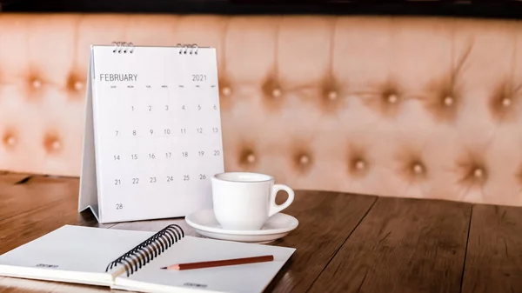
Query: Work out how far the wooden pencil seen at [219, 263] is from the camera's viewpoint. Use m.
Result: about 1.021 metres
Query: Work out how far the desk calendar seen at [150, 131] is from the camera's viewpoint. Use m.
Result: about 1.267 metres
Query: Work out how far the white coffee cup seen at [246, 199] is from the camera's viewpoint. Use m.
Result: about 1.142 metres
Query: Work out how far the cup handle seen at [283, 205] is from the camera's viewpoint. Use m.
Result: about 1.180 metres
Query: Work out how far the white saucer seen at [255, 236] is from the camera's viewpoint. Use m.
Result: about 1.127 metres
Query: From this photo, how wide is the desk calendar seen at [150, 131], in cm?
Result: about 18.4 centimetres
